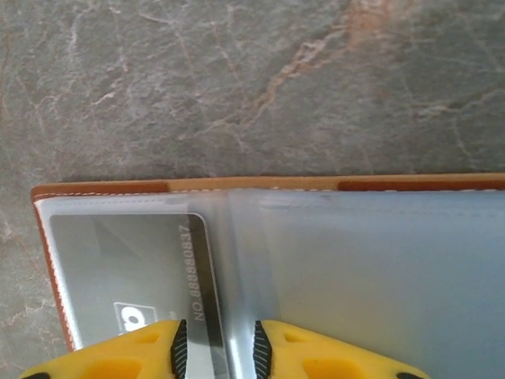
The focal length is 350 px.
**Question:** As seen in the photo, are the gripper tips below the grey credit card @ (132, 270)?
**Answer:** yes

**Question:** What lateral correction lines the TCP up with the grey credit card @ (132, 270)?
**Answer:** 2.5 centimeters to the left

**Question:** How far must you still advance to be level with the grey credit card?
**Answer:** 1.2 centimeters

